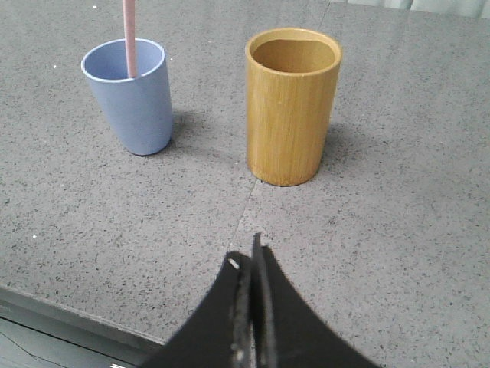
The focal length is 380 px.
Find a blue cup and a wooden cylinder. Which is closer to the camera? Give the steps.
Blue cup: pixel (132, 95), depth ≈ 35.1 cm
Wooden cylinder: pixel (292, 107), depth ≈ 31.8 cm
Comparison: 31.8 < 35.1
Closer: wooden cylinder
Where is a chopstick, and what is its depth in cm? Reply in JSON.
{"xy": [129, 39], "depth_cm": 29.9}
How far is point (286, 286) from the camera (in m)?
0.090
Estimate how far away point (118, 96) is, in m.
0.350
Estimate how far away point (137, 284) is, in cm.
31.9
